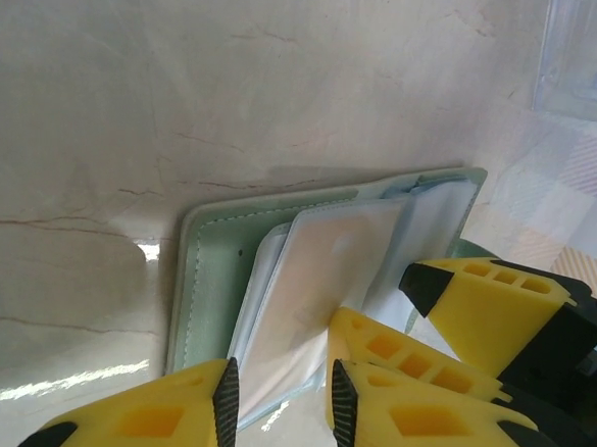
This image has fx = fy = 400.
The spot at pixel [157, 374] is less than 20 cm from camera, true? yes
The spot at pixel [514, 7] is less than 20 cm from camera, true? yes
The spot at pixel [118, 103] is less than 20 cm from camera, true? yes
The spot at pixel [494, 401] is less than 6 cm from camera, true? no
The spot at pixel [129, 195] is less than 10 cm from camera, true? yes
